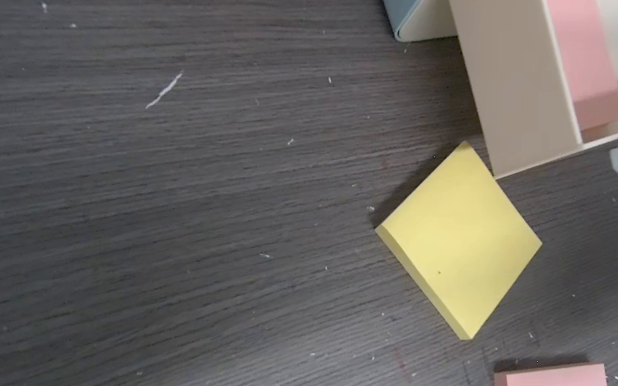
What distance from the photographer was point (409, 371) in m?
0.210

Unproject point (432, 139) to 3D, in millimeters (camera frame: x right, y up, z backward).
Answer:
(76, 30, -253)

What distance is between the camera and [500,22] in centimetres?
18.1

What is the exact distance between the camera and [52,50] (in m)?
0.208

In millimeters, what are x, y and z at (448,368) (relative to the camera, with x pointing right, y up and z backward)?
(76, -89, -216)

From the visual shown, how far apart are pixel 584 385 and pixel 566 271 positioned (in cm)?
6.7

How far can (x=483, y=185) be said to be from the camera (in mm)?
241

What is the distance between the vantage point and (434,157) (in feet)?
0.820

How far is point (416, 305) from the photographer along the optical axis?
8.70 inches

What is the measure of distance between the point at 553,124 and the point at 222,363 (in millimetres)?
167

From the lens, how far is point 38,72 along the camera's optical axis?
0.667ft

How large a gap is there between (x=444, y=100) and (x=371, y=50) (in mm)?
53

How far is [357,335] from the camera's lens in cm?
20.8

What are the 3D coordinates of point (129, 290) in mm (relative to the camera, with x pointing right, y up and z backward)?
(-73, -39, -188)

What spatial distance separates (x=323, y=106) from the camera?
237 mm

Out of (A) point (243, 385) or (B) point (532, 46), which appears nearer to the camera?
(B) point (532, 46)

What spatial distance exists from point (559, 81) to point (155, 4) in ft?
0.612

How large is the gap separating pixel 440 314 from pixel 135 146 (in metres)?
0.170

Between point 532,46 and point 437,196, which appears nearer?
point 532,46

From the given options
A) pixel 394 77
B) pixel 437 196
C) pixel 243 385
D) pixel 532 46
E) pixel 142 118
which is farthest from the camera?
pixel 394 77

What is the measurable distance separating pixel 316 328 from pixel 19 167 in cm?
13.8

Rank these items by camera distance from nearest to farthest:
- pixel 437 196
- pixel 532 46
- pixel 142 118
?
1. pixel 532 46
2. pixel 142 118
3. pixel 437 196

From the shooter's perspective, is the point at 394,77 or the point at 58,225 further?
the point at 394,77
